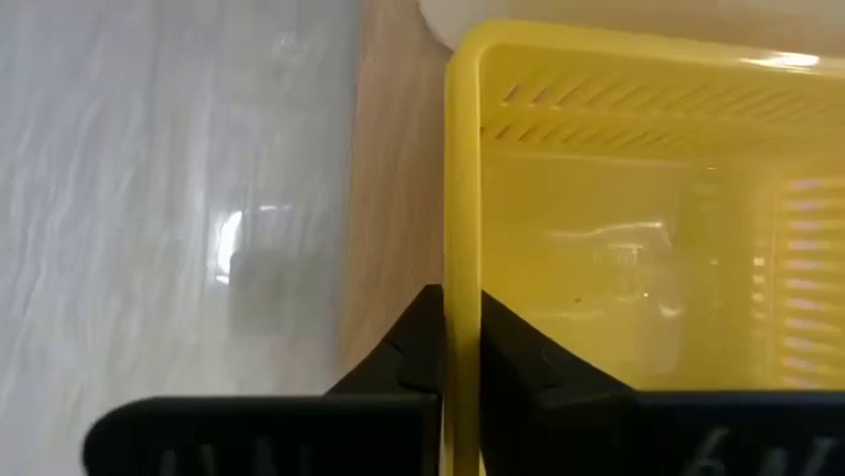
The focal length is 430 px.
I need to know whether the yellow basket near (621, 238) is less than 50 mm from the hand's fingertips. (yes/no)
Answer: no
